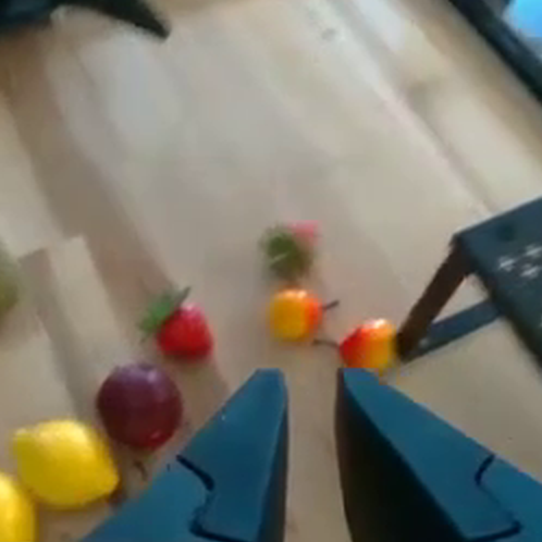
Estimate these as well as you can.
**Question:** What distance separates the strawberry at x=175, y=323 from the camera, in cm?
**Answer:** 41.9 centimeters.

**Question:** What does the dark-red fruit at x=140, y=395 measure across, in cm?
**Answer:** 4.4 centimeters.

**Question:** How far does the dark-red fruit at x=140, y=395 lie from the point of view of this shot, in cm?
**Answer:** 37.8 centimeters.

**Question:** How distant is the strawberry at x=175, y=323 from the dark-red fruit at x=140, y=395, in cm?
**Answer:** 5.6 centimeters.

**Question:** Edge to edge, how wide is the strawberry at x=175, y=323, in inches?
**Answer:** 1.3 inches.

